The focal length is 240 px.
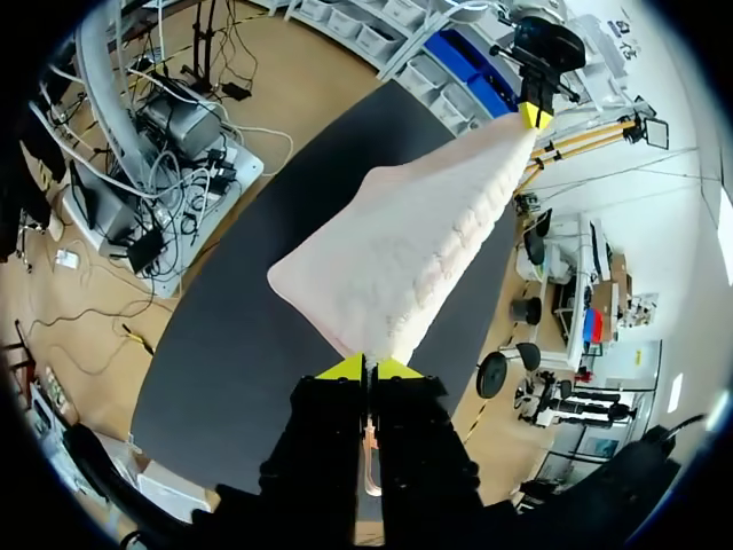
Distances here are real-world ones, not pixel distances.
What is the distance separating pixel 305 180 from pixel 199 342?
1.168ft

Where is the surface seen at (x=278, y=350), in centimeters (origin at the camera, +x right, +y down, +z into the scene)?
(-16.1, 13.7, 38.2)

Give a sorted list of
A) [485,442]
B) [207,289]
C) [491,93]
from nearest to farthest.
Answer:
[207,289]
[491,93]
[485,442]

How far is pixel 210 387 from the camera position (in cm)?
31.2

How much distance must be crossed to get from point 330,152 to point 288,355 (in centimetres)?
41.2

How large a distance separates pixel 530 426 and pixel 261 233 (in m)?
3.861

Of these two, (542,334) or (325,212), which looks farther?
(542,334)

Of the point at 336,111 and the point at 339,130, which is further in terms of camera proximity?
the point at 336,111

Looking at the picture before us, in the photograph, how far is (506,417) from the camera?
6.541 ft

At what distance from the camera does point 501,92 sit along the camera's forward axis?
1.228 meters

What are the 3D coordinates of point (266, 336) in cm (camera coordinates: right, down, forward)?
(-18.1, 11.2, 37.5)

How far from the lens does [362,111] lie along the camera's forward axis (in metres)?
0.519

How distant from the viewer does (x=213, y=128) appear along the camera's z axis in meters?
0.783

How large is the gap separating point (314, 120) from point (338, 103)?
0.264m

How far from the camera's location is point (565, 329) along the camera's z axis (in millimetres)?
2583

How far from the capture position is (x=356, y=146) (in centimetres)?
49.9

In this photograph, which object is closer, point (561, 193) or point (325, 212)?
point (325, 212)

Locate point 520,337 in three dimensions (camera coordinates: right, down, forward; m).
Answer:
(1.560, 0.696, 2.115)

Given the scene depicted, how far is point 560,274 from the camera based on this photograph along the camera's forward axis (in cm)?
226.8

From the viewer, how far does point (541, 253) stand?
1563 mm

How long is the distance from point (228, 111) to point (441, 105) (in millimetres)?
1495

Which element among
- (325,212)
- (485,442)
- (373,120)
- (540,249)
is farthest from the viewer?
(485,442)

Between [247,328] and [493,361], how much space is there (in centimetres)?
143.6
